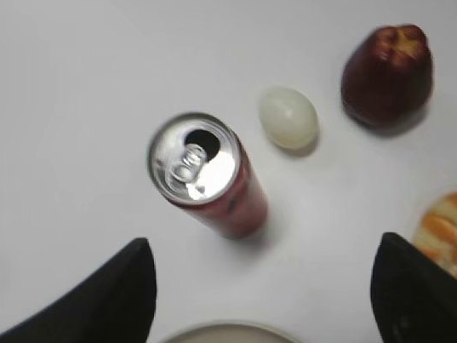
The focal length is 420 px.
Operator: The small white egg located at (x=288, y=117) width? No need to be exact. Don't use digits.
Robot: Five centimetres.
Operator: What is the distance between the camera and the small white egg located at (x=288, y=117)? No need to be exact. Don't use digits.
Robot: Thirty-two centimetres.
